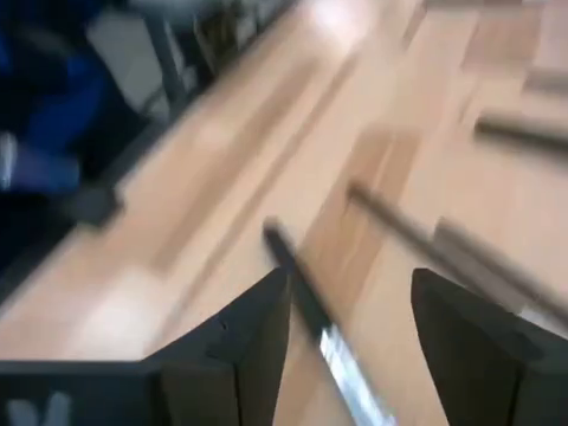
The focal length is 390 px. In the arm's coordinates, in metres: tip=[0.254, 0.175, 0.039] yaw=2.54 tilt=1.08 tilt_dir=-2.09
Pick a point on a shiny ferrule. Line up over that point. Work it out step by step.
Shiny ferrule: at (347, 373)
Going straight down, the gripper lands at: (365, 355)
Offset right in the image ≈ -0.008 m
Offset up in the image ≈ -0.006 m
Image right, in the arm's axes = (cos(yaw), sin(yaw)) = (cos(2.54), sin(2.54)) = (-0.824, 0.566)
Image up, in the arm's axes = (-sin(yaw), cos(yaw)) = (-0.566, -0.824)
Move = offset right × image right + offset up × image up = -0.008 × (-0.824, 0.566) + (-0.006) × (-0.566, -0.824) = (0.010, 0.000) m
Target = tip + move = (0.254, 0.175) + (0.010, 0.000) = (0.264, 0.175) m
Length of the move = √(0.010² + 0.000²) = 0.010 m
Already lined up (within 0.02 m)? 0.010 < 0.02, so yes
